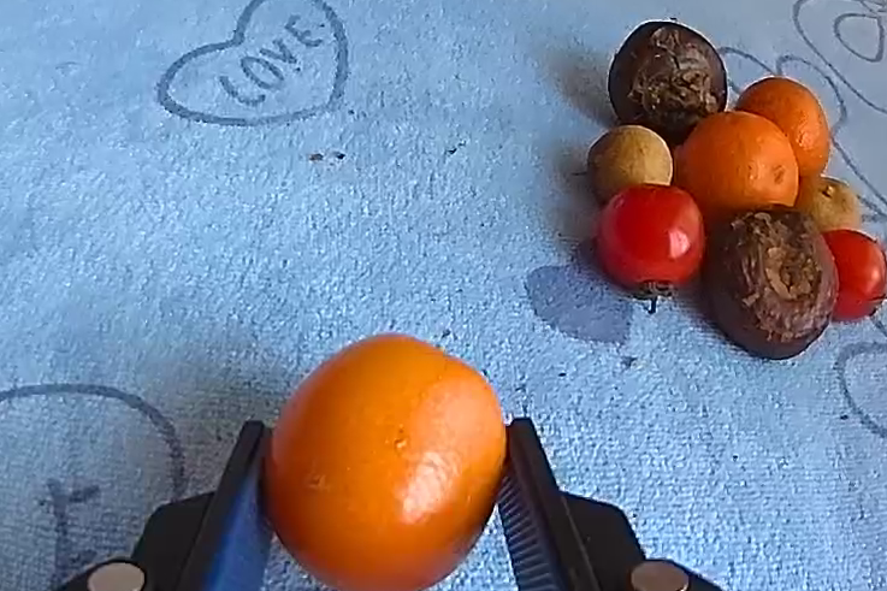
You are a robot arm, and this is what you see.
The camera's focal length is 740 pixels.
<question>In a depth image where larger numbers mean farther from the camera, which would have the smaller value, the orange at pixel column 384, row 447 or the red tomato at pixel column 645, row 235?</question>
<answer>the orange</answer>
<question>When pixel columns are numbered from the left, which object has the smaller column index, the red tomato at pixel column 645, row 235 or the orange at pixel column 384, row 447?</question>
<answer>the orange</answer>
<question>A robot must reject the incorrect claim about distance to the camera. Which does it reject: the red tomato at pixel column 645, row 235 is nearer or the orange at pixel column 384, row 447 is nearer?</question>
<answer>the red tomato is nearer</answer>
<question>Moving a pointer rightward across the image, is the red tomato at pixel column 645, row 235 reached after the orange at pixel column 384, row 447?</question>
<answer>yes</answer>
